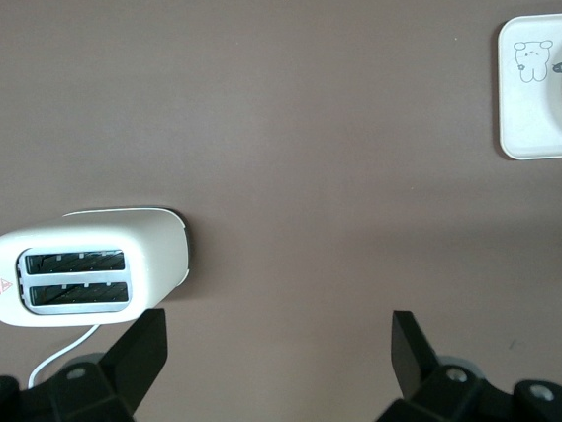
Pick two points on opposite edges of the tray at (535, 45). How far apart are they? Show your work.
Physical span: about 22.2 cm
Opposite edges: (556, 14), (559, 157)
Span in pixels = sqrt((559 - 556)^2 + (157 - 14)^2) = 143 px
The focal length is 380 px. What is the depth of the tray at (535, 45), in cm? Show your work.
Depth = focal length * physical span / span in pixels = 380 * 22.2 / 143 = 59.0 cm
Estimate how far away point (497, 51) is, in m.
0.600
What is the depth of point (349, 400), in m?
0.653
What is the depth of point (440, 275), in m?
0.632
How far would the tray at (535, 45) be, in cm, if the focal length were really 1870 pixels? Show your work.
Depth = focal length * physical span / span in pixels = 1870 * 22.2 / 143 = 290.3 cm
